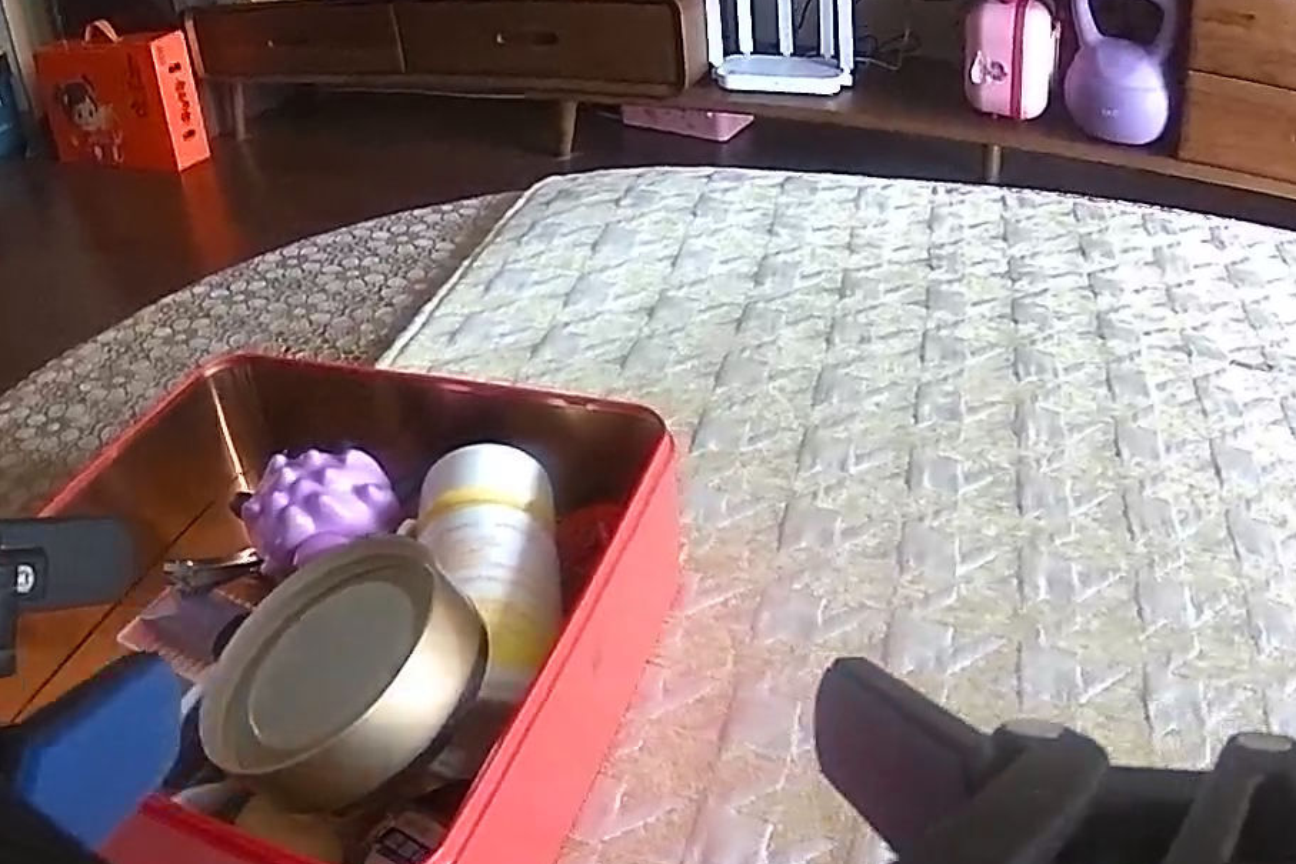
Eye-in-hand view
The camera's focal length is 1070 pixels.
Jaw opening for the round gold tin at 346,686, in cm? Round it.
Approximately 7 cm
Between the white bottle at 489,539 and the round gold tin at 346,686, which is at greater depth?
The white bottle
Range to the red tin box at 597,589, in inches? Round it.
Approximately 11 in
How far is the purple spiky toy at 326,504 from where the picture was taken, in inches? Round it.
Approximately 13 in
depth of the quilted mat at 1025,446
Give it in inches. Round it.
Approximately 15 in
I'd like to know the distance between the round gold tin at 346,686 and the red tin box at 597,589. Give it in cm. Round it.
Approximately 7 cm
